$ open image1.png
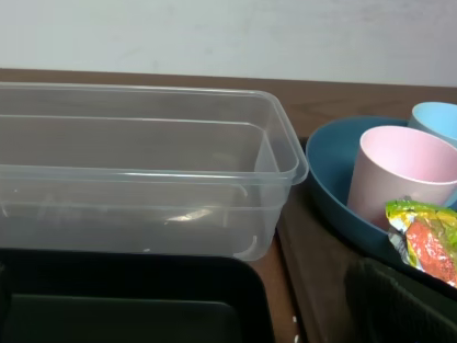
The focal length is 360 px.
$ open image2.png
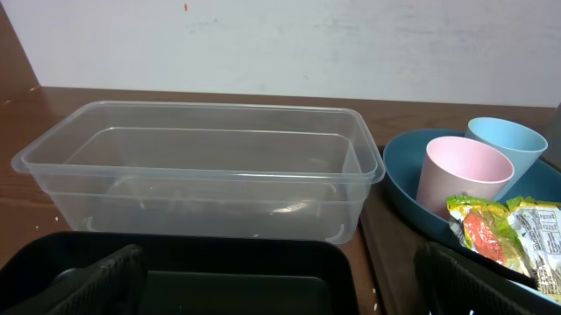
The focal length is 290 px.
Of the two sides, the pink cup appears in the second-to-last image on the right.
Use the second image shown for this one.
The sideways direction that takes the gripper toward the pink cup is right.
